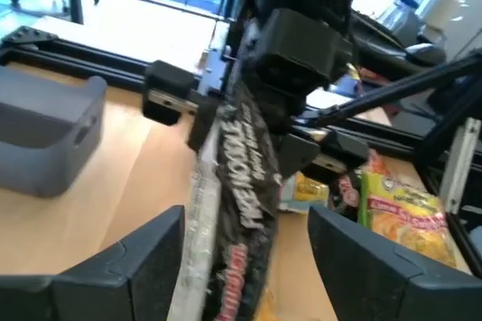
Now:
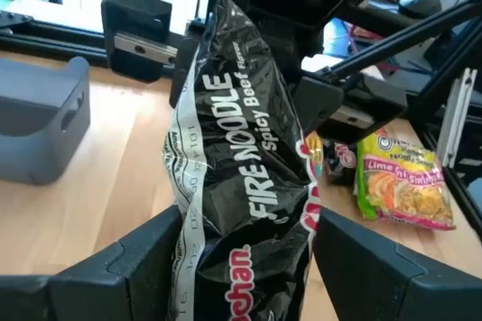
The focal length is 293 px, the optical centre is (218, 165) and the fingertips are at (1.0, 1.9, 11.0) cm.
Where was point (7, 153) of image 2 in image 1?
[18, 164]
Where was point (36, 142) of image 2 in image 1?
[48, 155]
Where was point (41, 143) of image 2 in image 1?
[53, 157]
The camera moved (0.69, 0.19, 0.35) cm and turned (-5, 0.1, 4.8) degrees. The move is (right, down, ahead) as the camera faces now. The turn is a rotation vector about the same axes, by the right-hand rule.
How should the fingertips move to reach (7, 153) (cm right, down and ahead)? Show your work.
Match in image 1: (18, 164)
Lens distortion: small
With the camera's turn undone = (18, 164) rotated by (5, -0.1, -4.8) degrees = (16, 155)
Disparity in x = 16 - 7 = 9 px, too small to triangulate
Estimated depth ≈ 27.0 cm
Right of the camera ≈ -19.7 cm
Down from the camera ≈ -1.1 cm
From the fingertips = (right, down, depth) - fingertips = (-19.7, -1.1, 27.0) - (1.0, 1.9, 11.0) = (-20.7, -3.0, 16.0) cm
Would closing now pinch that exact spot? no
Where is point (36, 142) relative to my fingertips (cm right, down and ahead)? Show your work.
Match in image 1: (48, 155)
Lens distortion: small
With the camera's turn undone = (48, 155) rotated by (5, -0.1, -4.8) degrees = (45, 144)
Disparity in x = 45 - 36 = 9 px, too small to triangulate
Estimated depth ≈ 26.4 cm
Right of the camera ≈ -16.6 cm
Down from the camera ≈ -2.1 cm
From the fingertips = (right, down, depth) - fingertips = (-16.6, -2.1, 26.4) - (1.0, 1.9, 11.0) = (-17.6, -4.0, 15.4) cm
Would closing now pinch that exact spot? no
